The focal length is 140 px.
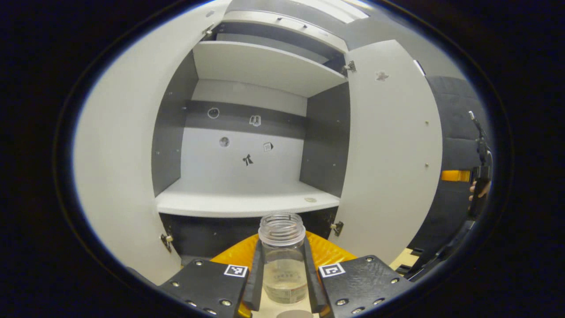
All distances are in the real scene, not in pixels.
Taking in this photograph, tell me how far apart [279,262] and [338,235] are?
0.376 m

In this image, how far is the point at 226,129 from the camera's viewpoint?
494mm

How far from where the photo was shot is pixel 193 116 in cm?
43.5

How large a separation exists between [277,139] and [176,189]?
435 mm

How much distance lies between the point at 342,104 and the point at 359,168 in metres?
0.251

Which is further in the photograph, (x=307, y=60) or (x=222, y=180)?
(x=222, y=180)

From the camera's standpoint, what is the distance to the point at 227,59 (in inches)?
12.19

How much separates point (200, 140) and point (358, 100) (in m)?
0.562

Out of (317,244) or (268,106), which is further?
(268,106)

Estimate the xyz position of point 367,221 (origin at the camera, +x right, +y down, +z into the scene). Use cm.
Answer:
(22.7, 18.1, 29.1)

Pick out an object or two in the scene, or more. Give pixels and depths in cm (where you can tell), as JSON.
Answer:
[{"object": "open cabinet", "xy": [247, 194], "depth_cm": 39.8}, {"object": "pale counter", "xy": [270, 309]}]

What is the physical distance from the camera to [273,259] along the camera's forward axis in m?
0.088

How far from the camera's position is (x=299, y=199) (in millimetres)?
390

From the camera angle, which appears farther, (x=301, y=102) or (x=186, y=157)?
(x=301, y=102)

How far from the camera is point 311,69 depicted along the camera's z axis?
35.9 centimetres

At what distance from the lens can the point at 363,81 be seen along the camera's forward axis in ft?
1.034

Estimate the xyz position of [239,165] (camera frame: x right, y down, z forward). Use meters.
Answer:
(-0.166, 0.018, 0.531)

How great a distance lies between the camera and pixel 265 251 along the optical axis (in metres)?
0.095
